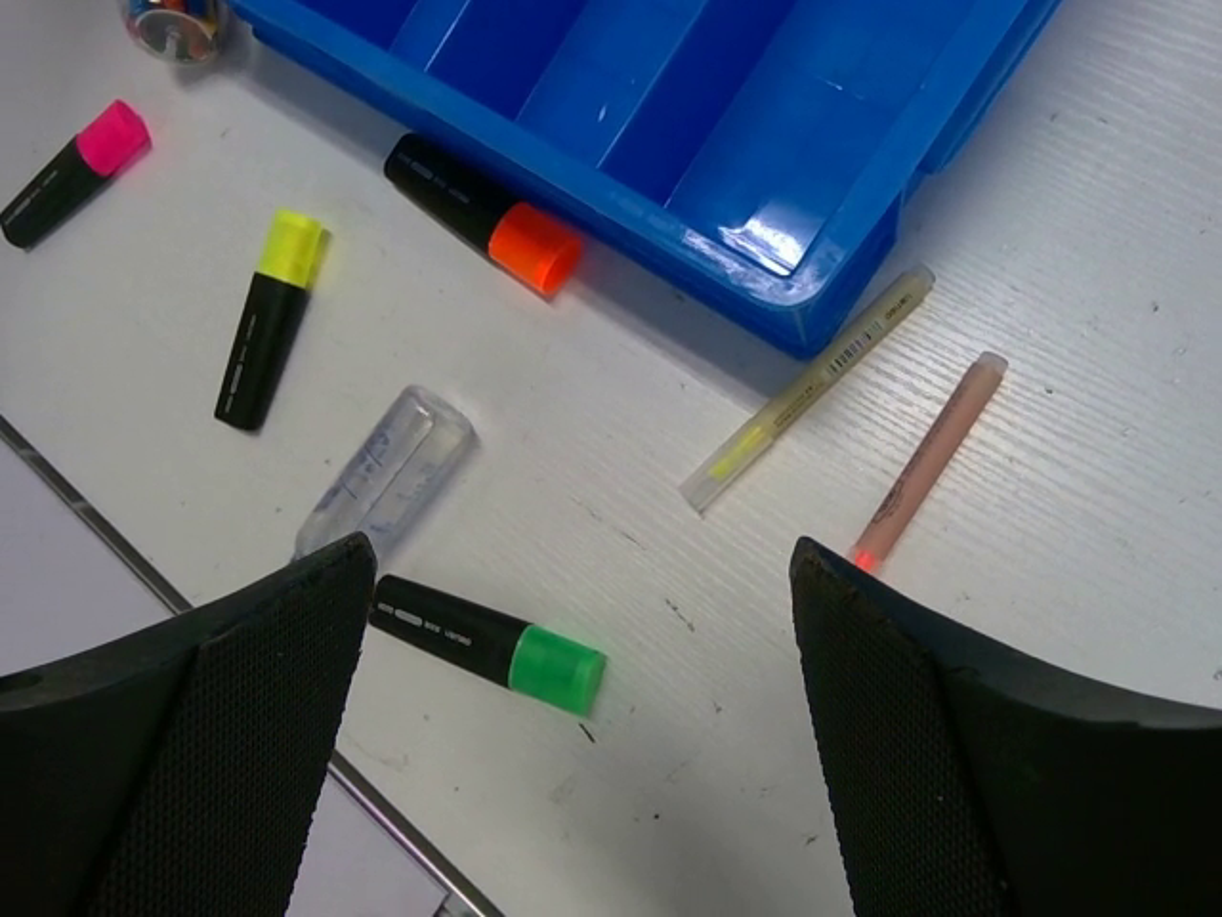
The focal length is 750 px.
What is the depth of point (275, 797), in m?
0.106
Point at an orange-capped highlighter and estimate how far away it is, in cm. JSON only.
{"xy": [516, 234], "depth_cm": 30.7}
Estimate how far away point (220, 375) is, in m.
0.371
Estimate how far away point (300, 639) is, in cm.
11.4
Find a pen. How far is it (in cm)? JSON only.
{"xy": [905, 295], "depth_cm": 26.4}
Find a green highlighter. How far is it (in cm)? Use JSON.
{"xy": [516, 654], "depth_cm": 29.1}
